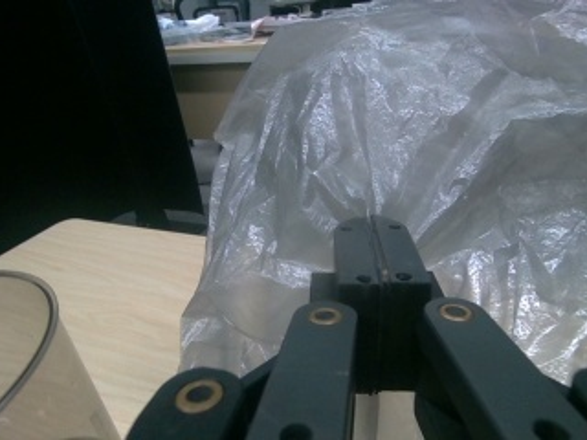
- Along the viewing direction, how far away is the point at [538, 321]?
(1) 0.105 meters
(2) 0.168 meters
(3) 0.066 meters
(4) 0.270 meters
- 1
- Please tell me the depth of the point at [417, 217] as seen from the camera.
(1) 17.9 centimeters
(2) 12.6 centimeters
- 2
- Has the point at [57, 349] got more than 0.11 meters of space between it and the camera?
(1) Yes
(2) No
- 1
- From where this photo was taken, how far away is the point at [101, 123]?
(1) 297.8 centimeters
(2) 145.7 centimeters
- 2
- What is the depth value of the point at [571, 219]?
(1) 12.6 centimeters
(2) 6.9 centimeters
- 1
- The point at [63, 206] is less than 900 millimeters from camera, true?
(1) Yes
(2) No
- 2
